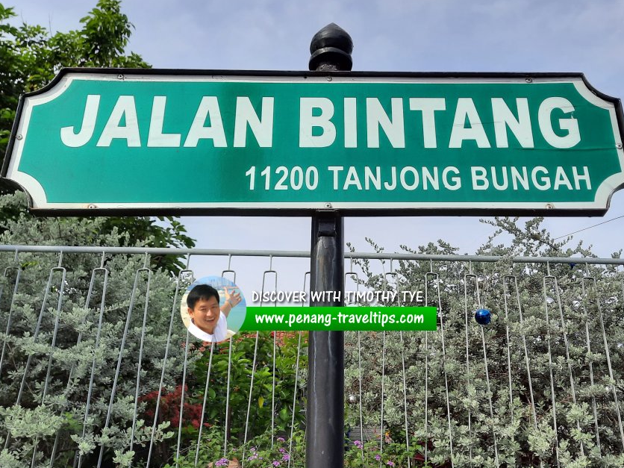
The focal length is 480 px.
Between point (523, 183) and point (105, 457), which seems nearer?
point (523, 183)

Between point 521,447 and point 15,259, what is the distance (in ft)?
10.8

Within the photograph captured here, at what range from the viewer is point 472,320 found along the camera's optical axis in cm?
316

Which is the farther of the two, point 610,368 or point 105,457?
point 105,457

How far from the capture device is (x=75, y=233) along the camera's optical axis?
14.2 feet

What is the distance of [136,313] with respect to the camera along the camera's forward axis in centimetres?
361

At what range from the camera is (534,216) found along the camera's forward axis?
131 centimetres

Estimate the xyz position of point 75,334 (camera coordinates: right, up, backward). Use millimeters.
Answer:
(-1577, -672, -3457)

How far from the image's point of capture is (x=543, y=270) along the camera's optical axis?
128 inches

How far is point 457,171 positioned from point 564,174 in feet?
1.02

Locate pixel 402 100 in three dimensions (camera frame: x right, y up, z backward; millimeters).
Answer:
(274, 402, -1409)

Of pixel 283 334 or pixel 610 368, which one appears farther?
pixel 283 334

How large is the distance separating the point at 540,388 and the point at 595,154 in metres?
2.16

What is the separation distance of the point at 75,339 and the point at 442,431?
248cm

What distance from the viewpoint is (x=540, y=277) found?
3255 mm

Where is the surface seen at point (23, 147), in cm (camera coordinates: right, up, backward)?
(-81, 25, -144)

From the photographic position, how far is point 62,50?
862cm

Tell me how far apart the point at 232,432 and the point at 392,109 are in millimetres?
2976

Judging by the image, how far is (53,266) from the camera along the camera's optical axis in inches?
142

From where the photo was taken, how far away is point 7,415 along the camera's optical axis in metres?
2.73

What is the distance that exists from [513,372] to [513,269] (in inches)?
26.2

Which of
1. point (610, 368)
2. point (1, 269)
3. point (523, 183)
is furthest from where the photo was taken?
point (1, 269)

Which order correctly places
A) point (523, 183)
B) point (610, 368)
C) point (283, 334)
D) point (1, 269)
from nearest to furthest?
point (523, 183)
point (610, 368)
point (1, 269)
point (283, 334)
